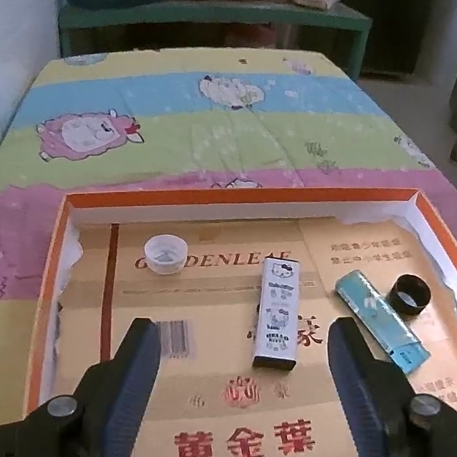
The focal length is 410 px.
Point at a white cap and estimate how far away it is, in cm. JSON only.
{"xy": [164, 254], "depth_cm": 28.0}
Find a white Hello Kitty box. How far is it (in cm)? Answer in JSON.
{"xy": [278, 314], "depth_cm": 24.6}
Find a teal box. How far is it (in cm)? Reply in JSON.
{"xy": [378, 319], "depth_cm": 25.4}
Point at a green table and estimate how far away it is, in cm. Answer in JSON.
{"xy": [212, 16], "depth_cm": 89.2}
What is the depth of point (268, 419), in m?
0.21
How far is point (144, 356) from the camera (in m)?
0.10
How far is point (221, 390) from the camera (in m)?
0.22
